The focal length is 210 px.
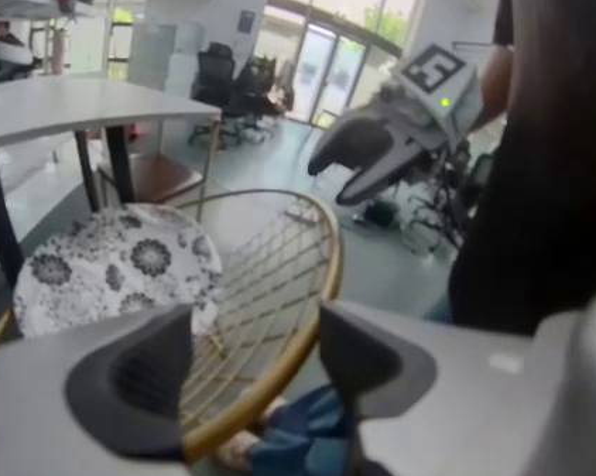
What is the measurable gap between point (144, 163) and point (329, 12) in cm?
531.9

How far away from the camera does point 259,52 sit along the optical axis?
134.11 inches

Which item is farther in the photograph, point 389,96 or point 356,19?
point 356,19

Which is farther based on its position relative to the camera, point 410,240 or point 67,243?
point 410,240

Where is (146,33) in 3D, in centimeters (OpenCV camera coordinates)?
(-260.1, -369.0, 209.5)

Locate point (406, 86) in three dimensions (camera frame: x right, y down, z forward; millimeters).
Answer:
(121, -150, 183)

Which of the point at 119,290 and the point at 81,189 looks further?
the point at 81,189

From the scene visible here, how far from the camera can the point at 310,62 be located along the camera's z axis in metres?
3.881

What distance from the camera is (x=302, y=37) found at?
11.226 feet

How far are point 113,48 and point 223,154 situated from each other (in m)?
4.037

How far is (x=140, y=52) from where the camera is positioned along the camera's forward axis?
2.288 m

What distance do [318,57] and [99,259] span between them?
5.503 meters

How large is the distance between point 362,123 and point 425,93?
0.077m

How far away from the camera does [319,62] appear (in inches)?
155.05

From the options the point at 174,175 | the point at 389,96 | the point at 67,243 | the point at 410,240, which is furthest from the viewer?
the point at 410,240

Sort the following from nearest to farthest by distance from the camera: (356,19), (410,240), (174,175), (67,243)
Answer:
(67,243)
(174,175)
(410,240)
(356,19)

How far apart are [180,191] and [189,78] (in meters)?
4.014

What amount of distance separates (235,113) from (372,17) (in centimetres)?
451.0

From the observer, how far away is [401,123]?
0.652ft

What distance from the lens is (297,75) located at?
4007mm

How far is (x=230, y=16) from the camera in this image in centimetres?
261.3

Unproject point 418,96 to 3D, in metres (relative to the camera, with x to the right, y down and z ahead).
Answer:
(0.127, -0.133, 0.176)

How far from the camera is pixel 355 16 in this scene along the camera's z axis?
326.0 cm
